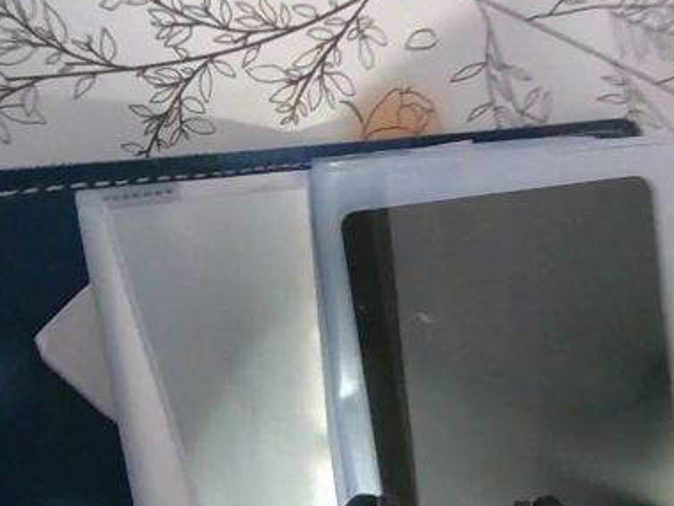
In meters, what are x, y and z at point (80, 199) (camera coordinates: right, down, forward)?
(-0.040, -0.008, 0.129)

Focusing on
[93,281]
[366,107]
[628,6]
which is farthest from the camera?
[628,6]

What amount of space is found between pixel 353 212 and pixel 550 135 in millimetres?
54

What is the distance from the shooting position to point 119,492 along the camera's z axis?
0.134 metres

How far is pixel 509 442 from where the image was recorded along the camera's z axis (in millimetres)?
133

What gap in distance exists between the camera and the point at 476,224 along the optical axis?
0.132 m

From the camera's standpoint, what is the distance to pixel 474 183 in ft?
0.433

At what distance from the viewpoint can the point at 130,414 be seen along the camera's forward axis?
0.400ft

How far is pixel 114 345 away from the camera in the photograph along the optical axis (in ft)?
0.401

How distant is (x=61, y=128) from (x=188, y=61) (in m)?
0.023

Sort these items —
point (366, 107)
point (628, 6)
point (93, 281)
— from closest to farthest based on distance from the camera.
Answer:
1. point (93, 281)
2. point (366, 107)
3. point (628, 6)

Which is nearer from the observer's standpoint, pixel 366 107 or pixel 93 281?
pixel 93 281

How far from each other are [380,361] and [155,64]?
0.063m

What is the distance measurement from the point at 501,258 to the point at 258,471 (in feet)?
0.184

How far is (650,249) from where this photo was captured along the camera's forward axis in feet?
0.407

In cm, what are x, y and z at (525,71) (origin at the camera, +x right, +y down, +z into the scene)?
(4.1, -3.9, 16.1)

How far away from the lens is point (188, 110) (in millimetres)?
135

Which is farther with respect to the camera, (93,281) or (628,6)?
(628,6)

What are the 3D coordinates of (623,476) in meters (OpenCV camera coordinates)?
(0.050, 0.039, 0.127)

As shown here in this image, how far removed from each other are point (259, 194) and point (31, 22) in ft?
0.143

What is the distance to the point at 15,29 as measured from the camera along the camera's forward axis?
0.125 meters

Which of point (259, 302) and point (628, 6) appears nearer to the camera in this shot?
point (259, 302)

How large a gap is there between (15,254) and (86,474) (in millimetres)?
37
